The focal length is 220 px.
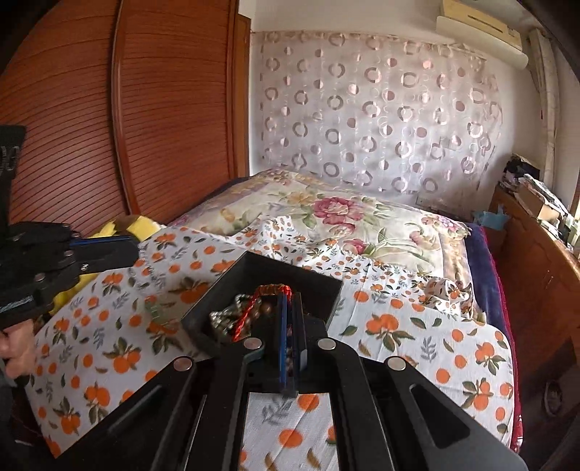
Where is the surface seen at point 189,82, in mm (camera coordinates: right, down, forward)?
(-473, -775, 781)

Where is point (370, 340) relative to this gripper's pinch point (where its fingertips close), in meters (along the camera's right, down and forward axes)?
(0.096, 0.077, 0.106)

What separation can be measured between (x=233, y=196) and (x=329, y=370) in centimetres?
108.0

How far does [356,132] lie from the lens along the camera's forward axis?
1.700 m

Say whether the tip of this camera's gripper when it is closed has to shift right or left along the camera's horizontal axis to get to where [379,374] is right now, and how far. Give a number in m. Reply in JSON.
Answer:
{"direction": "right", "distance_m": 0.032}

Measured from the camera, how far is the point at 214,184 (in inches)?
48.15

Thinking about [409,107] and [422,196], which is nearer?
[409,107]

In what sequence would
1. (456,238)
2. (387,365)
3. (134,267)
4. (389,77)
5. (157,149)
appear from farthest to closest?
1. (389,77)
2. (456,238)
3. (157,149)
4. (134,267)
5. (387,365)

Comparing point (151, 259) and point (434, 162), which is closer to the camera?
point (151, 259)

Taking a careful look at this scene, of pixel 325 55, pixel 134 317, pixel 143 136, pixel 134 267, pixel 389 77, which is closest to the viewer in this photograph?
pixel 134 317

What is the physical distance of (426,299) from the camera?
0.589 m

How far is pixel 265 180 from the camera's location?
1.297 meters

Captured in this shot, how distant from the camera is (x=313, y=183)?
137.0 cm

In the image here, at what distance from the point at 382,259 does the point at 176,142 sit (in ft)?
3.381

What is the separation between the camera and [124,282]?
11.65 inches

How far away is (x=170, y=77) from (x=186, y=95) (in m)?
0.136

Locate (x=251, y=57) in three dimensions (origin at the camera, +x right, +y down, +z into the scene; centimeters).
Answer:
(-37.2, -187.5, 163.2)

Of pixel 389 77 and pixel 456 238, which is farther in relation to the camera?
pixel 389 77

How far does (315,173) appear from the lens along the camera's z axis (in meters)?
2.074

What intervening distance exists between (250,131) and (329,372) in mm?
2409

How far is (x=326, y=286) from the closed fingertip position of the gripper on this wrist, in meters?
0.124

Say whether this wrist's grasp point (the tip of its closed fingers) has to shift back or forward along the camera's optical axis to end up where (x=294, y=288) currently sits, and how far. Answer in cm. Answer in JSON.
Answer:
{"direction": "forward", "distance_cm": 13.6}

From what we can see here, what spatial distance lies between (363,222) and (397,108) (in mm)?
1219

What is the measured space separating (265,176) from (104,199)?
94.0cm

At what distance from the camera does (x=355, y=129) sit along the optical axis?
1.690 m

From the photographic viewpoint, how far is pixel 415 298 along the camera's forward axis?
1.982 ft

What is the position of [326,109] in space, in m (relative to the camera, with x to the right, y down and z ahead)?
(0.337, -1.185, 1.700)
